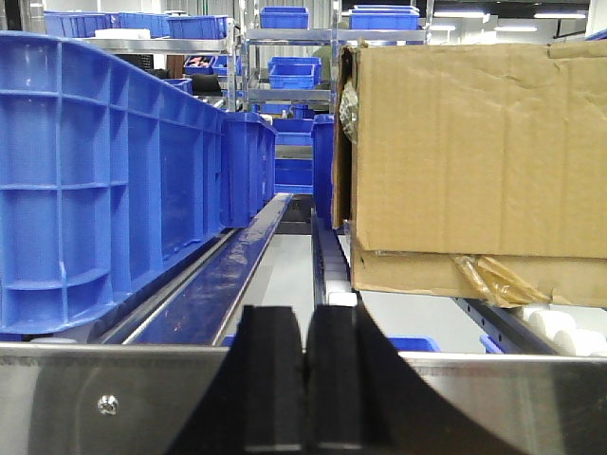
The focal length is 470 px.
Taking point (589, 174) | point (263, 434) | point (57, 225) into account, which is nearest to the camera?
point (263, 434)

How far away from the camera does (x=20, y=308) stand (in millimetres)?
257

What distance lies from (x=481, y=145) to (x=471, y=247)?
77mm

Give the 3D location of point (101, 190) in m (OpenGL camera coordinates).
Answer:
(-0.125, 0.015, -0.287)

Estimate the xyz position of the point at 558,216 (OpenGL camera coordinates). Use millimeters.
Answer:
(186, -1, -348)

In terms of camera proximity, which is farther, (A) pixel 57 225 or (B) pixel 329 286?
(B) pixel 329 286

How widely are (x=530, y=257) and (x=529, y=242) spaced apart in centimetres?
1.3

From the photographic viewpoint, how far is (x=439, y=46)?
13.39 inches

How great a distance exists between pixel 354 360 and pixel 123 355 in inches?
4.75

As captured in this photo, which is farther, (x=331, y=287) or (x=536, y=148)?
(x=331, y=287)

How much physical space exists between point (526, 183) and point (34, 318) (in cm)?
33.5

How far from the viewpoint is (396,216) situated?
14.22 inches

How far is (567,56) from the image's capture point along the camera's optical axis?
13.27 inches

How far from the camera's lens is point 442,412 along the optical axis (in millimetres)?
74

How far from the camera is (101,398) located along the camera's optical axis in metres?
0.186

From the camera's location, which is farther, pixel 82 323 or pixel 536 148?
pixel 536 148

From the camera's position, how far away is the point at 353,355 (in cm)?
9.3

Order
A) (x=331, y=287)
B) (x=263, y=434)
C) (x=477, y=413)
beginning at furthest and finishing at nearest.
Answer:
(x=331, y=287) > (x=477, y=413) > (x=263, y=434)

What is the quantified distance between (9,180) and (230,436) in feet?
0.775

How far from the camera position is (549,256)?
35.1 cm

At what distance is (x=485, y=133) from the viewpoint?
348 millimetres

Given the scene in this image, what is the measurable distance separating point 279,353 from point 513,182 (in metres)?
0.306

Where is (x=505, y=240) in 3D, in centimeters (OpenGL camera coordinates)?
(15.0, -1.9, -35.4)
